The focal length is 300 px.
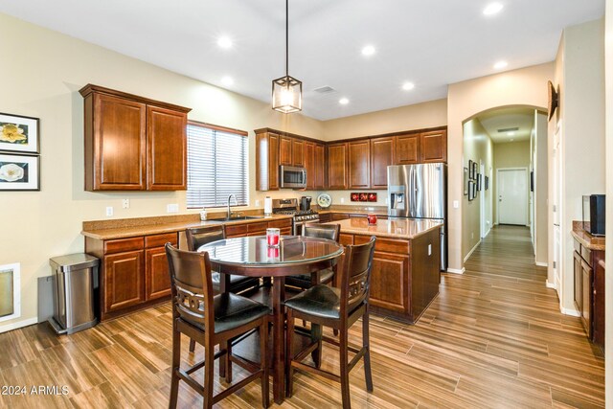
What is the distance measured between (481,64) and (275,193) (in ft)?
12.9

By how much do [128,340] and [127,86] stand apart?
9.74 ft

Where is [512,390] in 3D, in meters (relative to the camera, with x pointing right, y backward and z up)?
(1.39, -2.00, -1.25)

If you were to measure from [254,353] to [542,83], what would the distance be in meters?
4.92

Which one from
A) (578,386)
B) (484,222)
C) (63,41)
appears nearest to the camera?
(578,386)

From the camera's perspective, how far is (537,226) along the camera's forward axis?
17.1ft

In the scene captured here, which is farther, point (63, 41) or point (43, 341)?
point (63, 41)

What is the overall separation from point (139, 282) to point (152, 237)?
1.65 ft

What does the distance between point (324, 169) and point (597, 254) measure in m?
4.99

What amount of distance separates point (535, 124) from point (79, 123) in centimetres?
704

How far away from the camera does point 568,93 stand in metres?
3.12

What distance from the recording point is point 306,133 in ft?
21.9

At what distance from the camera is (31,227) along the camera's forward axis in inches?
119

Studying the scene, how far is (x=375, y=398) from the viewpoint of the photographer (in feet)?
6.28

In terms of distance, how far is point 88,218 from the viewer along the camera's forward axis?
3426 mm

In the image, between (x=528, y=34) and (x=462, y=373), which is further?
(x=528, y=34)

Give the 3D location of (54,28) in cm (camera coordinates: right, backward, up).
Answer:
(-265, -311, 185)

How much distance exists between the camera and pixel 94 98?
3.19m

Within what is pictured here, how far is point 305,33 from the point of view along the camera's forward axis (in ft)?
10.7

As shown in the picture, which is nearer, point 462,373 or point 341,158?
point 462,373

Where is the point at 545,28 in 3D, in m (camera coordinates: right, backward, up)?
(2.56, -3.19, 1.89)

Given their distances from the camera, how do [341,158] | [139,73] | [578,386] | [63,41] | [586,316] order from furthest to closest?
[341,158]
[139,73]
[63,41]
[586,316]
[578,386]

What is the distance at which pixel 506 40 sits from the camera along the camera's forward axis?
3.44 meters
